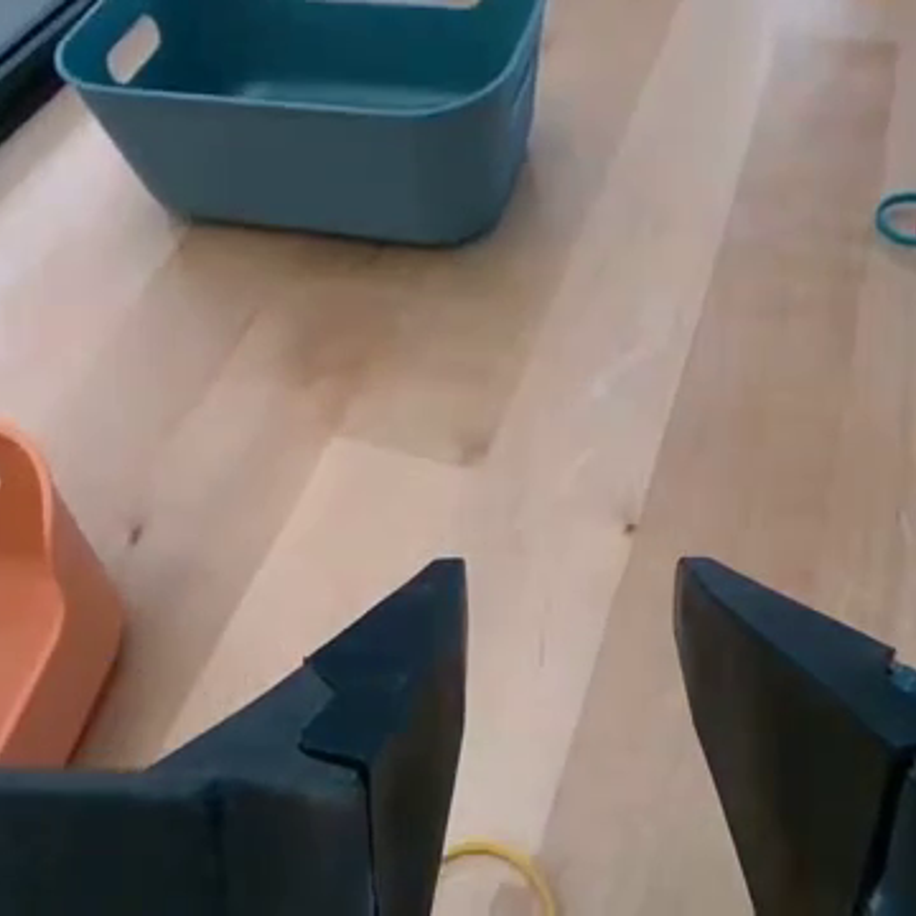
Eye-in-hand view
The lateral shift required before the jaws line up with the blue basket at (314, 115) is 64 millimeters to the left.
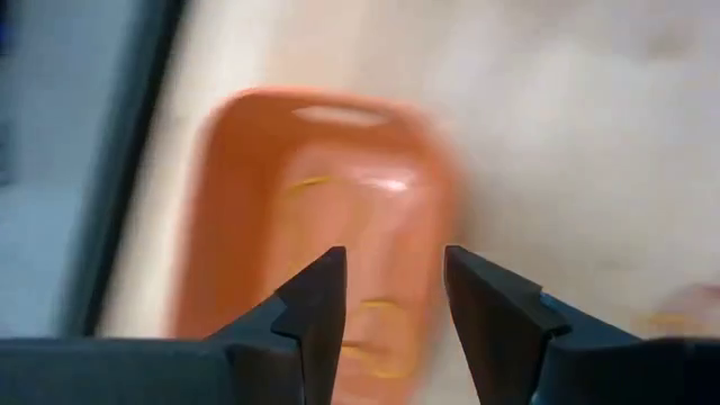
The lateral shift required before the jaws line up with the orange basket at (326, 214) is 29 millimeters to the left.
